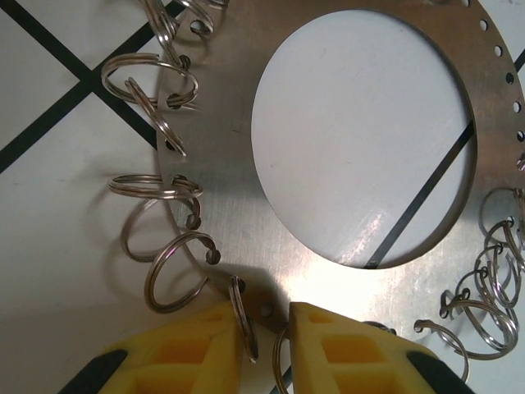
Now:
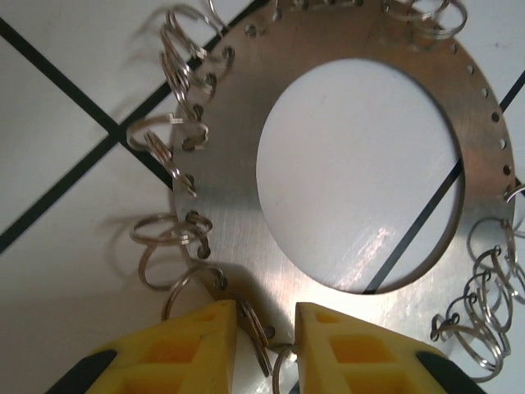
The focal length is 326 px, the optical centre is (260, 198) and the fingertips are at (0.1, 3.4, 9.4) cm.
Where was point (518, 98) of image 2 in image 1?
out of view
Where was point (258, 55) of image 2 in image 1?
[253, 1]
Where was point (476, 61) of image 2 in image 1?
[490, 16]
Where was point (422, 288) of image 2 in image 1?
[431, 262]
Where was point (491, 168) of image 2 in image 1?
[505, 134]
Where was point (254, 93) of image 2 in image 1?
[248, 44]
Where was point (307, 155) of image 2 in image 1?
[306, 116]
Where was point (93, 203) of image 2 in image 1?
[66, 159]
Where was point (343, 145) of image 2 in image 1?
[344, 106]
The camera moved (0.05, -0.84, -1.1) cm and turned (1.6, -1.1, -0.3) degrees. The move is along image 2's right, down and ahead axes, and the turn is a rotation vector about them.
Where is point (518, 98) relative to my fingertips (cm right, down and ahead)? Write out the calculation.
Same point in image 1: out of view, so can't triangulate
Depth by eye: about 14.4 cm
Right of the camera = (x - centre x) * depth / focal length = (518 - 260) * 14.4 / 326 = 11.4 cm
Down from the camera = (y - centre y) * depth / focal length = (98 - 198) * 14.4 / 326 = -4.4 cm
Offset = (right, down, depth) - fingertips = (11.4, -4.4, 14.4) - (0.1, 3.4, 9.4) = (11.3, -7.8, 5.0) cm
Between the fingers? no
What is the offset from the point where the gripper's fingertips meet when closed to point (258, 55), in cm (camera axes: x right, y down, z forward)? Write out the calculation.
Same point in image 1: (253, 1)
Lens distortion: small
Without the rotation = (253, 1) rotated by (-1.6, 1.1, 0.3) degrees = (260, 13)
Parallax in y = 13 - 55 = -42 px
Pixels from centre = 13 - 198 = -185 px
Depth = (focal length * move down - pixels from centre * move ahead) / parallax = (326 * (-0.84) - (-185) * (-1.1)) / (-42) = (-273.84 - 203.5) / (-42) = -477.34 / (-42) = 11.4 cm
Right of the camera = (x - centre x) * depth / focal length = (258 - 260) * 11.4 / 326 = -0.1 cm
Down from the camera = (y - centre y) * depth / focal length = (55 - 198) * 11.4 / 326 = -5.0 cm
Offset = (right, down, depth) - fingertips = (-0.1, -5.0, 11.4) - (0.1, 3.4, 9.4) = (-0.2, -8.4, 2.0) cm
Between the fingers? no
